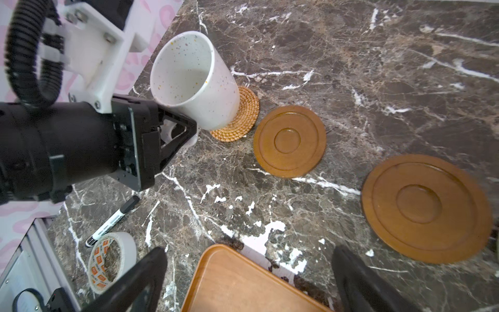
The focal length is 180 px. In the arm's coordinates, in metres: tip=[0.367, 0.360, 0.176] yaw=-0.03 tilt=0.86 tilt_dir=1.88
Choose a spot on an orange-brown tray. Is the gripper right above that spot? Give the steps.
Orange-brown tray: at (231, 285)
Going straight down, the gripper lands at: (289, 233)
Gap right in the image ≈ -0.084 m
Gap up in the image ≈ -0.065 m
Image right, in the arm's axes = (cos(yaw), sin(yaw)) = (cos(-0.03), sin(-0.03)) = (1.000, -0.030)
Image up, in the arm's axes = (-sin(yaw), cos(yaw)) = (0.030, 1.000)
Move = gap right * image right + gap up * image up = -0.084 * (1.000, -0.030) + (-0.065) * (0.030, 1.000) = (-0.086, -0.062) m
Target = tip + move = (0.367, 0.360) + (-0.086, -0.062) = (0.281, 0.298) m
Length of the move = sqrt((-0.086)^2 + (-0.062)^2) = 0.106 m
Lined up (within 0.02 m)? 0.106 >= 0.02, so no
